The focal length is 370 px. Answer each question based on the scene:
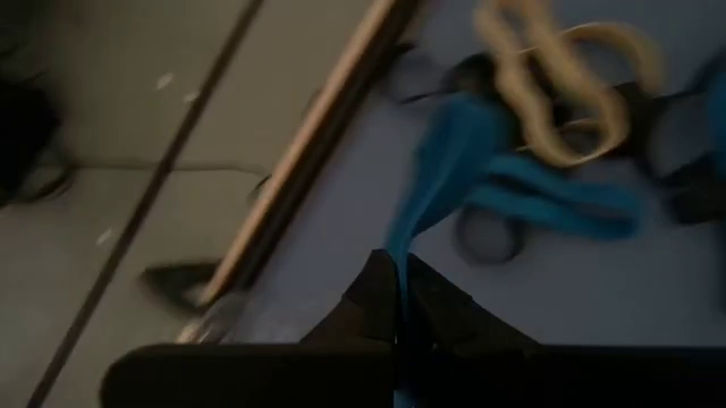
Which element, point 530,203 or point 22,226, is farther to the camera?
point 22,226

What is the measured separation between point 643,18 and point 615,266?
0.17 metres

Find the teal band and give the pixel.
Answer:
(437, 197)

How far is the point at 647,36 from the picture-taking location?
0.25 metres

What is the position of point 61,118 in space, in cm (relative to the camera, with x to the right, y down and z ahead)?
(-144.9, -42.5, 173.3)

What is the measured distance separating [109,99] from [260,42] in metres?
0.82

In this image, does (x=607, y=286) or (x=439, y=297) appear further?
(x=607, y=286)

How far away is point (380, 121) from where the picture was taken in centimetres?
30.9

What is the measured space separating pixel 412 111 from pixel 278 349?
11.25 inches

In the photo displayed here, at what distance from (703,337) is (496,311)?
12.3 cm

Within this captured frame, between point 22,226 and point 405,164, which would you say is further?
point 22,226

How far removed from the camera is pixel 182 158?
148.1 cm

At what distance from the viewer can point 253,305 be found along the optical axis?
13.03 inches

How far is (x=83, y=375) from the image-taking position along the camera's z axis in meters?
1.56

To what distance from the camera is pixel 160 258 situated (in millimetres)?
1478

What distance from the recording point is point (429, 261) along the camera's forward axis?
0.938ft

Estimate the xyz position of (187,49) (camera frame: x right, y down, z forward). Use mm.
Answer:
(-744, -663, 1526)

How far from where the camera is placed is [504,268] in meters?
0.27

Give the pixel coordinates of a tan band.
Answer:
(545, 79)
